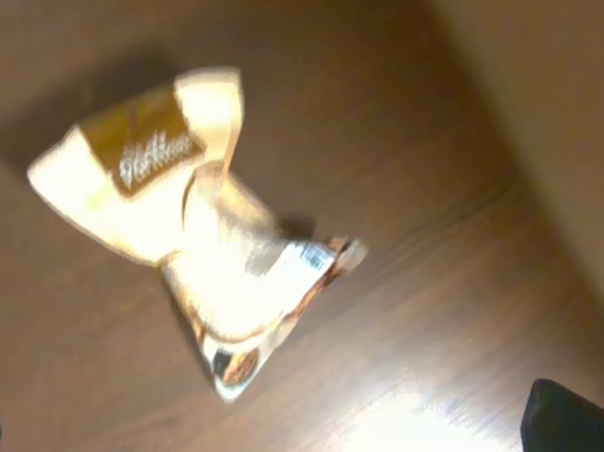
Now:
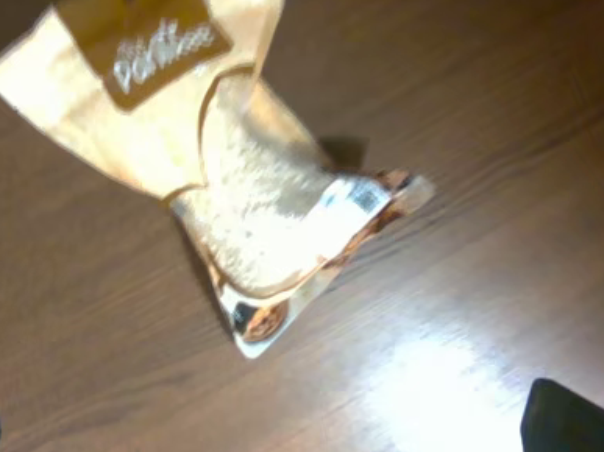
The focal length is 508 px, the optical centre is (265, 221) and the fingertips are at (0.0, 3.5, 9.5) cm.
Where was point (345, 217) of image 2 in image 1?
[299, 275]
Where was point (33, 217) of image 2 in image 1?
[51, 287]
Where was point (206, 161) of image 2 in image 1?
[188, 234]
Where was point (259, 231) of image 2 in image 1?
[232, 287]
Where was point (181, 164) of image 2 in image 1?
[169, 237]
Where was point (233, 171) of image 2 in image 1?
[210, 242]
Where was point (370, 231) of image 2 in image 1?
[321, 286]
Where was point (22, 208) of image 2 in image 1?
[42, 280]
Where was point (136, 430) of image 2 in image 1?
out of view
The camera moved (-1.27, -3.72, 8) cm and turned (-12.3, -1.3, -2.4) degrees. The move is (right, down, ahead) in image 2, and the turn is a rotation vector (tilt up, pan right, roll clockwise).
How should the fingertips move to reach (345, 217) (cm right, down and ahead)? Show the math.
Same point in image 1: (299, 275)
Lens distortion: small
Corrected for the turn = (299, 275) rotated by (12.3, 1.3, 2.4) degrees = (311, 167)
Shift in y = 167 - 217 = -50 px
Pixels from centre = 167 - 221 = -54 px
Depth = (focal length * move down - pixels from centre * move ahead) / shift = (508 * (-3.72) - (-54) * 8) / (-50) = (-1889.76 - (-432)) / (-50) = -1457.76 / (-50) = 29.2 cm
Right of the camera = (x - centre x) * depth / focal length = (345 - 265) * 29.2 / 508 = 4.6 cm
Down from the camera = (y - centre y) * depth / focal length = (217 - 221) * 29.2 / 508 = -0.2 cm
From the fingertips = (right, down, depth) - fingertips = (4.6, -0.2, 29.2) - (0.0, 3.5, 9.5) = (4.6, -3.7, 19.7) cm
Between the fingers? no
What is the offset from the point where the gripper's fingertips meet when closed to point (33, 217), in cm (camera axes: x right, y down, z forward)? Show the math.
Same point in image 1: (51, 287)
Lens distortion: small
Corrected for the turn = (51, 287) rotated by (12.3, 1.3, 2.4) degrees = (65, 169)
Shift in y = 169 - 217 = -48 px
Pixels from centre = 169 - 221 = -52 px
Depth = (focal length * move down - pixels from centre * move ahead) / shift = (508 * (-3.72) - (-52) * 8) / (-48) = (-1889.76 - (-416)) / (-48) = -1473.76 / (-48) = 30.7 cm
Right of the camera = (x - centre x) * depth / focal length = (33 - 265) * 30.7 / 508 = -14.0 cm
Down from the camera = (y - centre y) * depth / focal length = (217 - 221) * 30.7 / 508 = -0.2 cm
From the fingertips = (right, down, depth) - fingertips = (-14.0, -0.2, 30.7) - (0.0, 3.5, 9.5) = (-14.0, -3.7, 21.2) cm
Between the fingers? no
